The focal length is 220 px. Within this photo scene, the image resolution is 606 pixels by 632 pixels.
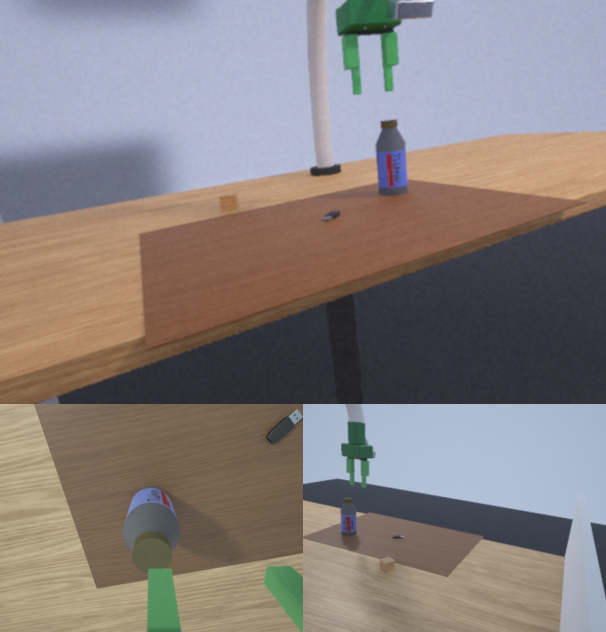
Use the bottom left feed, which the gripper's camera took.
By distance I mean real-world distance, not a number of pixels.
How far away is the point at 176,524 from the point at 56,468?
6.88 inches

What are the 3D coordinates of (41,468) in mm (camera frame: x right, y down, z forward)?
(-138, -63, 273)

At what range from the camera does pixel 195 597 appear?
34.2 cm

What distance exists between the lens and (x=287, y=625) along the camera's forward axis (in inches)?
14.24

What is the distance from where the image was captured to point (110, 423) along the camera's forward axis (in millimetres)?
254

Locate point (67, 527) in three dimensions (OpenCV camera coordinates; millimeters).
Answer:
(-117, 14, 301)

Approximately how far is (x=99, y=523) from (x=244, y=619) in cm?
28.1

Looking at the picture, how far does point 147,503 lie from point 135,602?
20.5 centimetres

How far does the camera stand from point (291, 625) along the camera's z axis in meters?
0.362

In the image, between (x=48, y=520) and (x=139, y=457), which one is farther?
(x=48, y=520)

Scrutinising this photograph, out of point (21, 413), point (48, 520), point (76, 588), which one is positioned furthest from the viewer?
point (76, 588)

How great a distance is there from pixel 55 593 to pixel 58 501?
15.1 cm

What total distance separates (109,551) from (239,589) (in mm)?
207

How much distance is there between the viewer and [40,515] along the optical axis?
0.965ft

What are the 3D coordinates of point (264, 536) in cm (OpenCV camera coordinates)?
(15.9, 2.6, 30.5)

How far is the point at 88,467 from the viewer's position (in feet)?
0.891

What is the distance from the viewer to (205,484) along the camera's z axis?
0.918 ft

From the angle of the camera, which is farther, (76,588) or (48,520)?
(76,588)

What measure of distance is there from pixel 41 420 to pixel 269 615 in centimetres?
43.2

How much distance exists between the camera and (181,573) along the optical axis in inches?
12.80

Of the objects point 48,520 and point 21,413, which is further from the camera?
point 48,520

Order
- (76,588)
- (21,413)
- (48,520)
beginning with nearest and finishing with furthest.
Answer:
(21,413)
(48,520)
(76,588)

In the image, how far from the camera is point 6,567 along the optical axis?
321 millimetres
